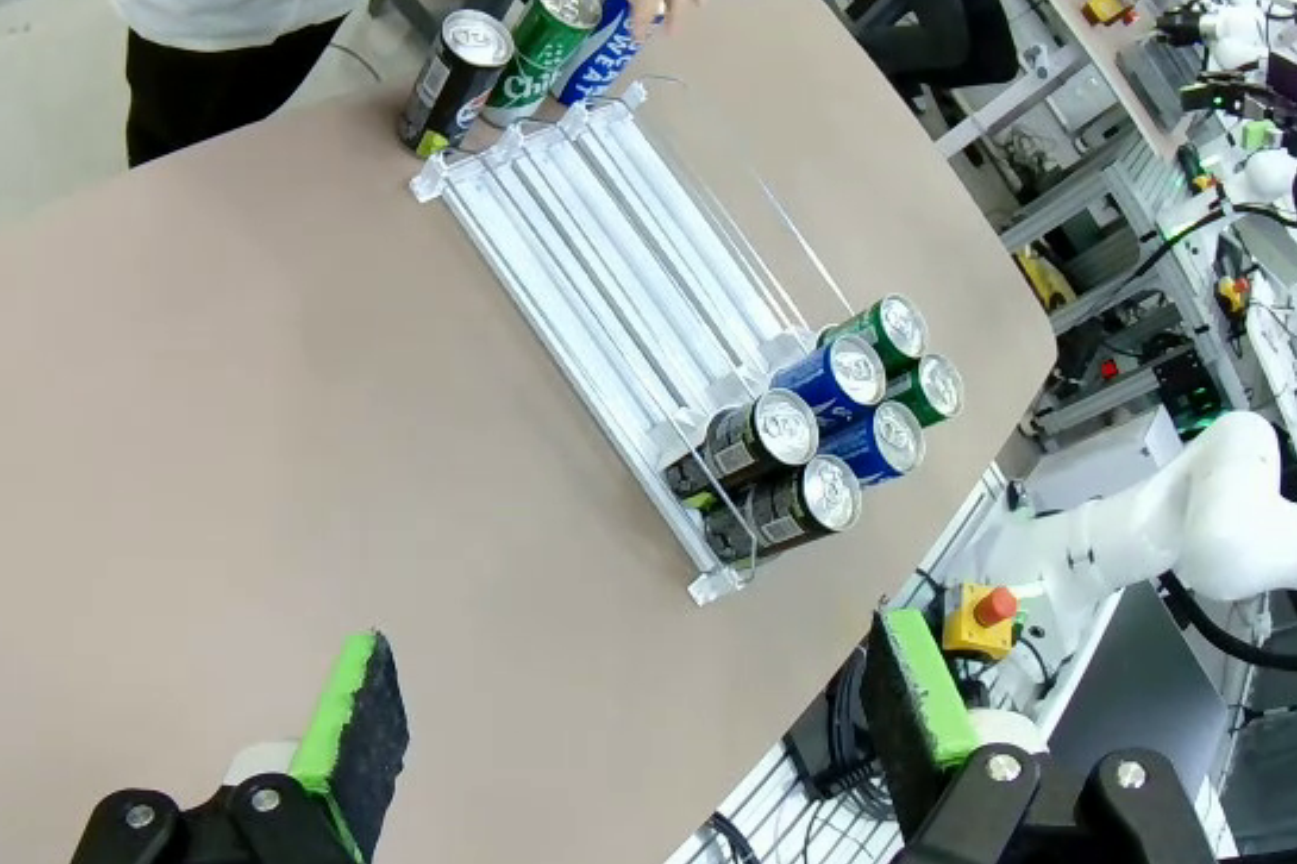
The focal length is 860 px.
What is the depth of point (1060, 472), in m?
2.164
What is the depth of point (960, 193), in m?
1.000
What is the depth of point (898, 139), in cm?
97.6
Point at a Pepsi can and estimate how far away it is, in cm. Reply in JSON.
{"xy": [841, 377], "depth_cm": 55.7}
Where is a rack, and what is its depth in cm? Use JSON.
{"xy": [634, 274], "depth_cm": 68.4}
